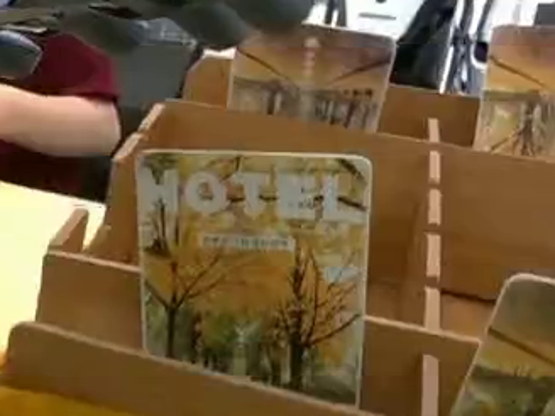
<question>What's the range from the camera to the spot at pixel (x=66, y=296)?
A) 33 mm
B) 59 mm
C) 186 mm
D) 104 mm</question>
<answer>C</answer>
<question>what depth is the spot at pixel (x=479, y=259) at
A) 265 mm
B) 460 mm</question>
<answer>A</answer>
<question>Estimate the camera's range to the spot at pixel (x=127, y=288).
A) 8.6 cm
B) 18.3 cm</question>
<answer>B</answer>
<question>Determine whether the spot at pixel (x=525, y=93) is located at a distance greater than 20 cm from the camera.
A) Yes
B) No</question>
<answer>A</answer>
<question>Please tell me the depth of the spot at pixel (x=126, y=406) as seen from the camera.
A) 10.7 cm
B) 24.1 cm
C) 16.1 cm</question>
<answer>C</answer>
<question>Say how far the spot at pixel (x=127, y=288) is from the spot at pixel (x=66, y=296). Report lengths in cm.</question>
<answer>1.7 cm.</answer>
